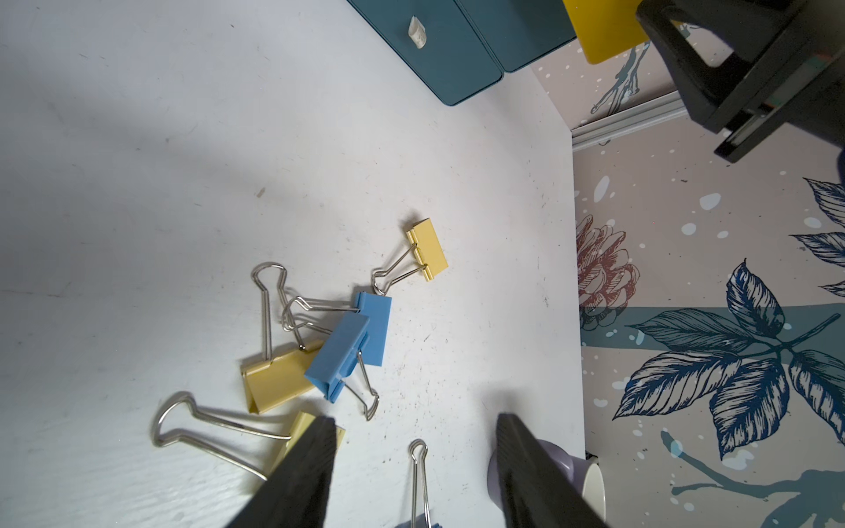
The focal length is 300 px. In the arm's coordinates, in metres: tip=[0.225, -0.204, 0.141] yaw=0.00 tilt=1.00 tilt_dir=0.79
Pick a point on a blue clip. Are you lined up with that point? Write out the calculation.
Blue clip: at (374, 305)
Where the gripper would land if lowered straight down: (266, 374)
Offset right in the image ≈ 0.076 m
Offset up in the image ≈ 0.040 m
Image right, in the arm's axes = (cos(yaw), sin(yaw)) = (cos(0.00), sin(0.00)) = (1.000, 0.000)
Image up, in the arm's axes = (-sin(yaw), cos(yaw)) = (0.000, 1.000)
Move = offset right · image right + offset up · image up = 0.076 · (1.000, 0.000) + 0.040 · (0.000, 1.000) = (0.076, 0.040) m
Goal = tip + move = (0.225, -0.204) + (0.076, 0.040) = (0.301, -0.164) m
Distance to move = √(0.076² + 0.040²) = 0.086 m
Lined up (within 0.02 m)? 0.086 ≥ 0.02, so no
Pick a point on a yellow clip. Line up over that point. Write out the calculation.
Yellow clip: at (429, 255)
Where the gripper would land if lowered straight down: (266, 374)
Offset right in the image ≈ 0.140 m
Offset up in the image ≈ 0.085 m
Image right, in the arm's axes = (cos(yaw), sin(yaw)) = (cos(0.00), sin(0.00)) = (1.000, 0.000)
Image up, in the arm's axes = (-sin(yaw), cos(yaw)) = (0.000, 1.000)
Move = offset right · image right + offset up · image up = 0.140 · (1.000, 0.000) + 0.085 · (0.000, 1.000) = (0.140, 0.085) m
Goal = tip + move = (0.225, -0.204) + (0.140, 0.085) = (0.365, -0.119) m
Distance to move = √(0.140² + 0.085²) = 0.164 m
Lined up already (within 0.02 m)? 0.164 ≥ 0.02, so no
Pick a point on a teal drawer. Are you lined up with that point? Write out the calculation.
Teal drawer: at (453, 63)
Where the gripper would land if lowered straight down: (266, 374)
Offset right in the image ≈ 0.144 m
Offset up in the image ≈ 0.267 m
Image right, in the arm's axes = (cos(yaw), sin(yaw)) = (cos(0.00), sin(0.00)) = (1.000, 0.000)
Image up, in the arm's axes = (-sin(yaw), cos(yaw)) = (0.000, 1.000)
Move = offset right · image right + offset up · image up = 0.144 · (1.000, 0.000) + 0.267 · (0.000, 1.000) = (0.144, 0.267) m
Goal = tip + move = (0.225, -0.204) + (0.144, 0.267) = (0.369, 0.063) m
Distance to move = √(0.144² + 0.267²) = 0.303 m
Lined up (within 0.02 m)? 0.303 ≥ 0.02, so no
